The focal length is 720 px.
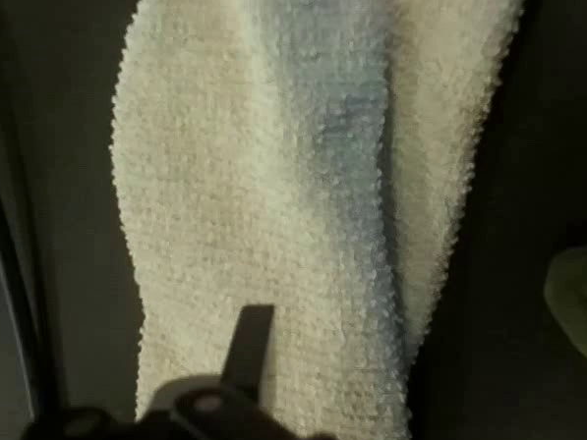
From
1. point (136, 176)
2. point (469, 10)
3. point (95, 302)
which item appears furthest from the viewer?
point (95, 302)

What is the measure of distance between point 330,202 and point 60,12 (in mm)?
162

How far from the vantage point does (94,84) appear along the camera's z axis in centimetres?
30.4

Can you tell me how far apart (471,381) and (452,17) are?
124 mm

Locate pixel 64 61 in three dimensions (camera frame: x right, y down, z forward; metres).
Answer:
(-0.095, -0.067, 0.309)

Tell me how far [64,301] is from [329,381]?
161mm

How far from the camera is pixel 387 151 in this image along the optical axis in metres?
0.22

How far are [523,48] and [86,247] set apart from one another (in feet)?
0.67

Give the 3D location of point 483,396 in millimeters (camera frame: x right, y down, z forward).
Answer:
(66, 62, 247)

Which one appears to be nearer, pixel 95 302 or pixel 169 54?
pixel 169 54

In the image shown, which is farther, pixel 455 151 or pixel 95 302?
pixel 95 302

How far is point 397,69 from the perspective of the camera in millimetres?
211

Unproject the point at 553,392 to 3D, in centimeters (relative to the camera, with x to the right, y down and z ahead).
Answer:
(8.7, 5.8, 23.6)

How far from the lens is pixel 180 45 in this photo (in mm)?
233

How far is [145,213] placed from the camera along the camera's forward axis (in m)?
0.25

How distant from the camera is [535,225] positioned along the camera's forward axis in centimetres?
22.7

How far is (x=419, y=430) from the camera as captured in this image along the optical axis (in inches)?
10.28

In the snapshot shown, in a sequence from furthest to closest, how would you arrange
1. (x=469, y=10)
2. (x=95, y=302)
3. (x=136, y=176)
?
(x=95, y=302) → (x=136, y=176) → (x=469, y=10)

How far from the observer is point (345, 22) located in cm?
20.5

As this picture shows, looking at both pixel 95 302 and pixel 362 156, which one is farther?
pixel 95 302

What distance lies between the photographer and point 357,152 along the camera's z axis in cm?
21.3

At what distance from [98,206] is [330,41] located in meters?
0.15

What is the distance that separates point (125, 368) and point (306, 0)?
0.642ft
